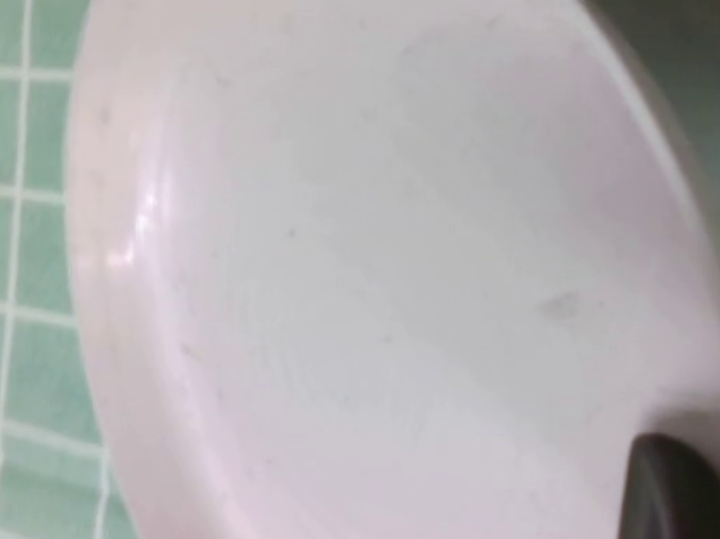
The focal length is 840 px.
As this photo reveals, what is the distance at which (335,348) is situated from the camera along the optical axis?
18.1cm

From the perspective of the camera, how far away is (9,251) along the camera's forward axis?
0.340 m

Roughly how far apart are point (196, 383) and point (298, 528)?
0.146 feet

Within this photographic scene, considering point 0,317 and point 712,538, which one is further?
point 0,317

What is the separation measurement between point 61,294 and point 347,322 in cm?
19.1

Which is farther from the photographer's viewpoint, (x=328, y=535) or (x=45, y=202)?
(x=45, y=202)

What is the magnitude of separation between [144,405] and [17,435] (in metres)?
0.152

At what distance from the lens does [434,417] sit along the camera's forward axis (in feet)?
0.546

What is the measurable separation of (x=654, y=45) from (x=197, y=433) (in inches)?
5.91

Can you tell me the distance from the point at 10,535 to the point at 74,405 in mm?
68

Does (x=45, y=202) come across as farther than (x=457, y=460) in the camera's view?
Yes

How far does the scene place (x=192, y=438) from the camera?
0.219 meters

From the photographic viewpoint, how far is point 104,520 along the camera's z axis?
1.077ft

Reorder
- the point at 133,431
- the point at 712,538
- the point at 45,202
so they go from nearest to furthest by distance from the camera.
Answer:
1. the point at 712,538
2. the point at 133,431
3. the point at 45,202

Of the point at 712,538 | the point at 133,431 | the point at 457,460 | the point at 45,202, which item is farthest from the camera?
the point at 45,202

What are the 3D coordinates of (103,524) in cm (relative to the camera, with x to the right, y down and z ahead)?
(-9.9, 9.9, 32.9)

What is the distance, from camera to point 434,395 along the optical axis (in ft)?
0.541

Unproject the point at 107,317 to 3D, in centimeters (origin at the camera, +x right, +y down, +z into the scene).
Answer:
(-6.4, 1.2, 21.6)

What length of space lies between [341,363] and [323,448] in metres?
0.023

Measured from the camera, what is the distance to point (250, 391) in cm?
20.3

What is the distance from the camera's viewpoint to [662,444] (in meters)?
0.109

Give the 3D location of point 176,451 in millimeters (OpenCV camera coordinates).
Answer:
(-48, 48, 221)

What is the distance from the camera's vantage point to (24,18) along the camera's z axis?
0.327 meters
